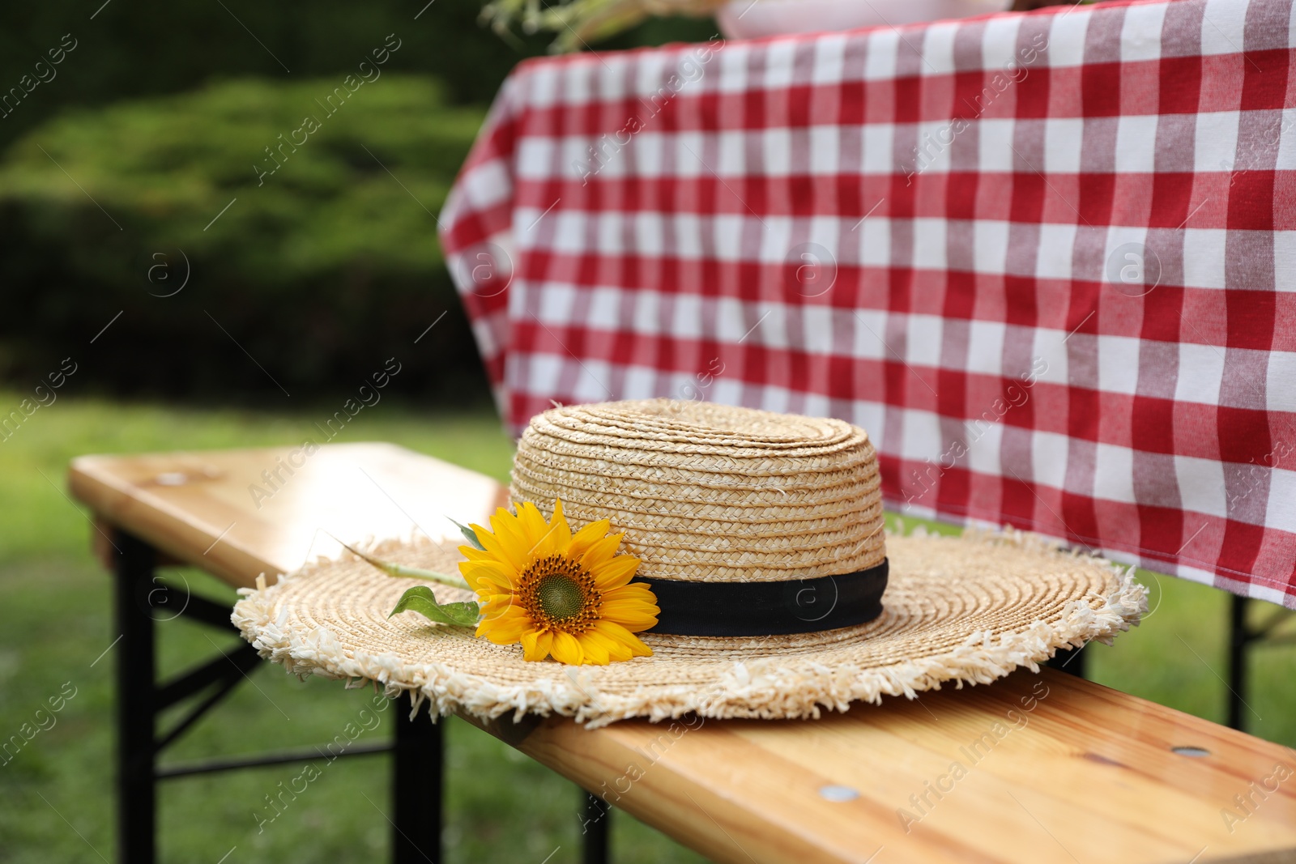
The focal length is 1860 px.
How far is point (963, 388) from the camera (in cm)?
110.5
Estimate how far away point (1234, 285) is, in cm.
94.0
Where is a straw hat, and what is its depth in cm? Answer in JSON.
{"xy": [713, 582], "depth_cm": 87.3}
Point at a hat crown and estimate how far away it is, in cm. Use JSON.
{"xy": [712, 487], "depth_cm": 86.4}
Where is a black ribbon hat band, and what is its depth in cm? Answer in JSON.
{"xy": [768, 605], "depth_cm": 87.6}
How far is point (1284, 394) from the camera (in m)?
0.919
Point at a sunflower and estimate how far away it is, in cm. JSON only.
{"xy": [557, 589], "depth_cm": 85.7}
